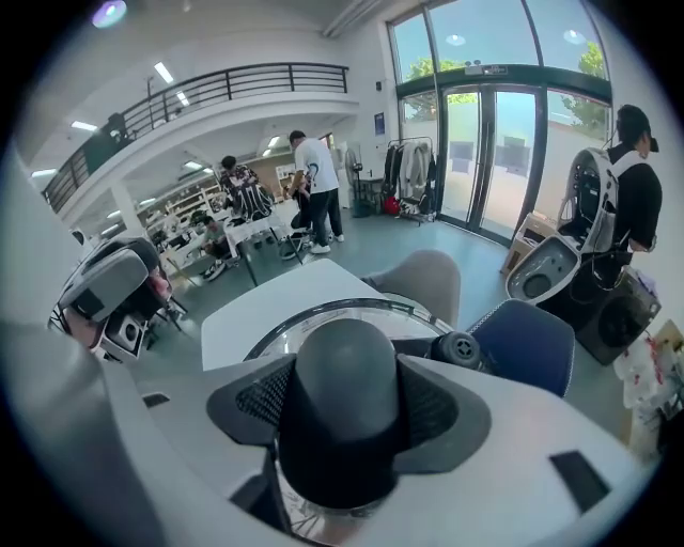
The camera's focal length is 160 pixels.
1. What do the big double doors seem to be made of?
Glass with dark frames
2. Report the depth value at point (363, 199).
4.33 m
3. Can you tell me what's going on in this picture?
A fisheye view from a gripper shows a bright workshop-like room where a few people stand near tables and equipment, with glass doors and an upper railing in the background.
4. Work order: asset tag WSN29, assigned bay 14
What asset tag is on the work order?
WSN29
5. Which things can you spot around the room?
There are people, tables, chairs, a clothes rack, glass doors, a balcony railing and ceiling lights.
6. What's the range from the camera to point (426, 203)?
3.10 m
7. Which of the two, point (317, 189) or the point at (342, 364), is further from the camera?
point (317, 189)
